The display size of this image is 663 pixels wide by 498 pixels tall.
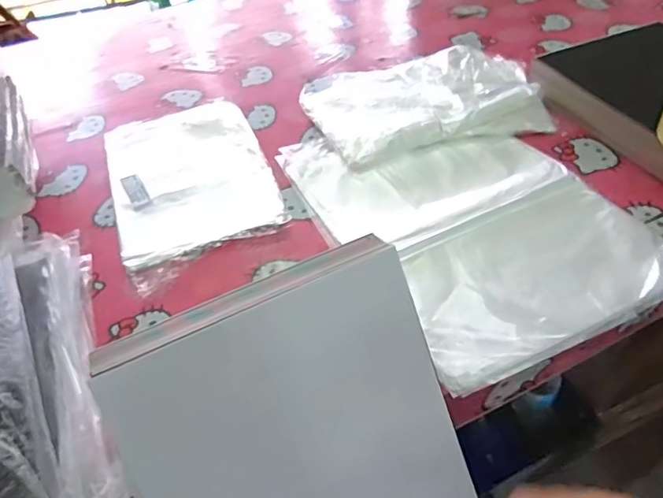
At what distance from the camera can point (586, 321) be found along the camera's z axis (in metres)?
0.55

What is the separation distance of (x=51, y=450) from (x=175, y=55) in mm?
853

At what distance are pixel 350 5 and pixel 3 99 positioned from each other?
2.552 feet

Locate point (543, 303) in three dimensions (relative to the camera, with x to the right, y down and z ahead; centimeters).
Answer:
(22.7, 5.9, 56.7)

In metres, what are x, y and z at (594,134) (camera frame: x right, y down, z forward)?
(0.380, -0.165, 0.765)

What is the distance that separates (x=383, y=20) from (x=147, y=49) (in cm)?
51.9

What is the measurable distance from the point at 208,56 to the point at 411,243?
671mm

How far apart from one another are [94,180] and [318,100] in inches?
14.73

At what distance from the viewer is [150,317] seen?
23.99 inches

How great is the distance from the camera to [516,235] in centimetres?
64.1

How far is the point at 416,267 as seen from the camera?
62.6 centimetres

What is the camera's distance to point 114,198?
2.511 feet

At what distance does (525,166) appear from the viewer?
727mm

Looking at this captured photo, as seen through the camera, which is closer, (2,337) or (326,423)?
(326,423)

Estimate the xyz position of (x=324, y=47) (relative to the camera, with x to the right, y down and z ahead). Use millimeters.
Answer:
(-14, -409, 1077)

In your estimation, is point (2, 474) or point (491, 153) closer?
point (2, 474)

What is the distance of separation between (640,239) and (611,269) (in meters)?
0.05

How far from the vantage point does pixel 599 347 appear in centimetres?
59.1

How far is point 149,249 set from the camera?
0.69m

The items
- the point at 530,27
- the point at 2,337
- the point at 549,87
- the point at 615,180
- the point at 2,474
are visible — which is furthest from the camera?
the point at 530,27

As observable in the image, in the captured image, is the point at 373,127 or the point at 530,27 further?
the point at 530,27

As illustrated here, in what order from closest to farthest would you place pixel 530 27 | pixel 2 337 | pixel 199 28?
pixel 2 337 < pixel 530 27 < pixel 199 28

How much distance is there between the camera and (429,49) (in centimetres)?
103.7
